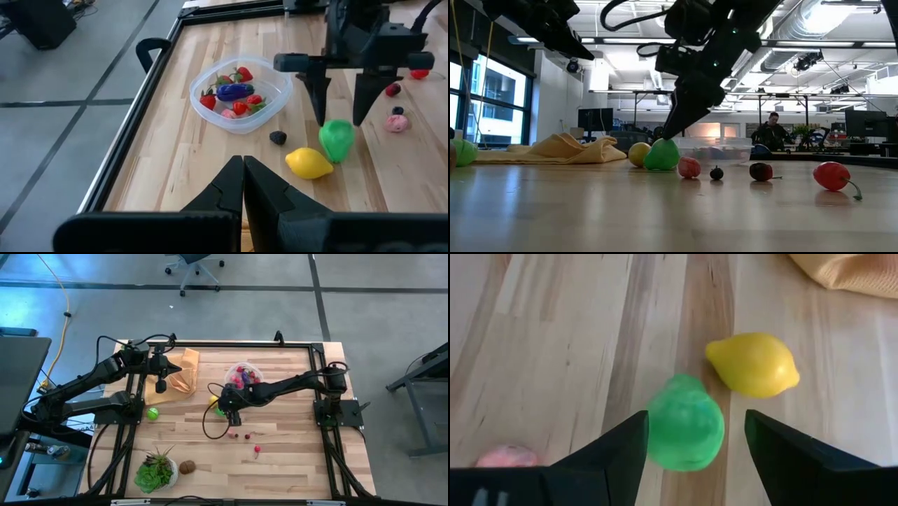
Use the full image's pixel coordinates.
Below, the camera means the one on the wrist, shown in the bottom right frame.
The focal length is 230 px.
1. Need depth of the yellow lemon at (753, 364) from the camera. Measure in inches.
Around 5.5in.
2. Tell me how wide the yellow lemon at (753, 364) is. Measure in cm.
About 4.8cm.
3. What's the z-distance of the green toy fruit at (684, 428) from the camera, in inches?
I'd say 4.6in.
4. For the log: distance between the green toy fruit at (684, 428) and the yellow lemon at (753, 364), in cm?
Close to 5.9cm.
